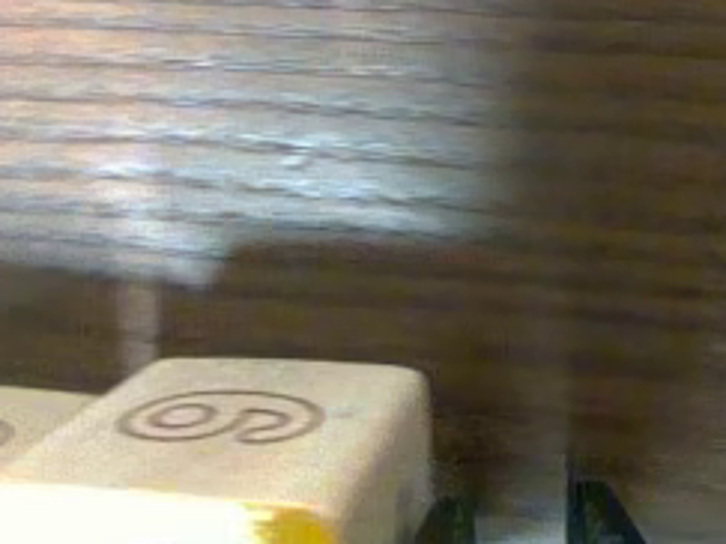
closest to cam between pixel column 82, row 518 and pixel column 156, row 255?
Pixel column 82, row 518 is nearer the lens.
Give the depth of pixel column 342, row 34 relative to the camera.
About 94 millimeters from the camera.
Distance from pixel column 342, row 34 to pixel column 282, row 330?
Best guess: 31 millimeters.
Could you estimate how far pixel column 536, row 100 is from the camera?
About 90 millimeters.
What is the distance between the camera and pixel column 646, row 497?
That's 96 millimeters.
How much is the distance from pixel column 82, row 518 to pixel column 156, row 255?
33 millimeters
